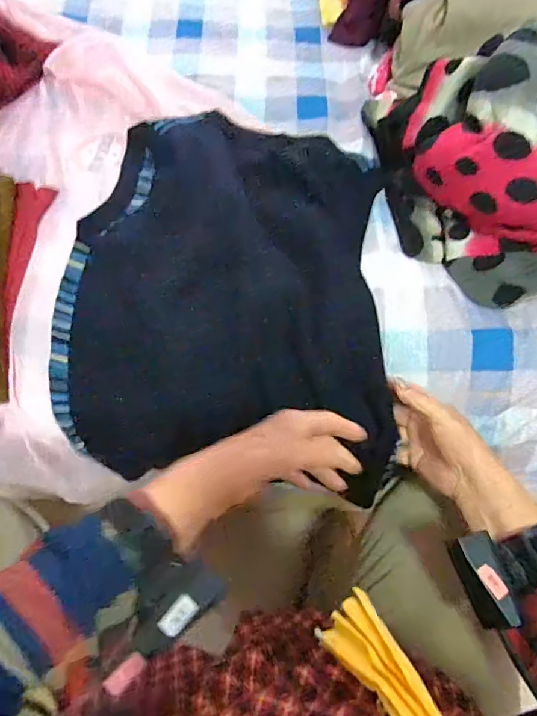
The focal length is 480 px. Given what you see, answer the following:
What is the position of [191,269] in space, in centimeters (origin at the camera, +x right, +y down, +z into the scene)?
(-9.6, -10.9, 58.0)

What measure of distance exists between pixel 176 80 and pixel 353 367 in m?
0.53

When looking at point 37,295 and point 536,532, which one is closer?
point 536,532

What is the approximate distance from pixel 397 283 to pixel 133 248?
323 mm

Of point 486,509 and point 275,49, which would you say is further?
point 275,49

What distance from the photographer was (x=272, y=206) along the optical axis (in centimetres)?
60.6

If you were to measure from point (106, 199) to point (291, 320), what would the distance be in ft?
0.99

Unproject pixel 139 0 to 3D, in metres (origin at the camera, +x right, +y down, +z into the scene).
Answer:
(-0.229, -0.632, 0.813)

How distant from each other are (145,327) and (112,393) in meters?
0.09

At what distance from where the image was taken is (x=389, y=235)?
60.9 cm

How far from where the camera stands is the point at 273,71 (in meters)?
0.74

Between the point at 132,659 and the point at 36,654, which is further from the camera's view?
the point at 132,659

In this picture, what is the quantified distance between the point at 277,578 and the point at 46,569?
63.4 centimetres

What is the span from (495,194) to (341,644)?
17.80 inches

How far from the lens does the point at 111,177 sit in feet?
2.10

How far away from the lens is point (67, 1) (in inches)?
31.37

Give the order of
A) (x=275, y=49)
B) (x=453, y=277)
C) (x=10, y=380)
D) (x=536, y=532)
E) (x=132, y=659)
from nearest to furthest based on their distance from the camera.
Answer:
(x=132, y=659) < (x=536, y=532) < (x=10, y=380) < (x=453, y=277) < (x=275, y=49)

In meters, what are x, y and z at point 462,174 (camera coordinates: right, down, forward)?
(0.212, -0.202, 0.536)

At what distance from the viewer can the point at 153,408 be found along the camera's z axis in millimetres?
568

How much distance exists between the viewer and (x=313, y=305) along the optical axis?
565 mm

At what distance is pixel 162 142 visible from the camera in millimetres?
659

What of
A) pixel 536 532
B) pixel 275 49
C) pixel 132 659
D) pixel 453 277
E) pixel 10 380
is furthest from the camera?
pixel 275 49

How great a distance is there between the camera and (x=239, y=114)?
0.69 metres
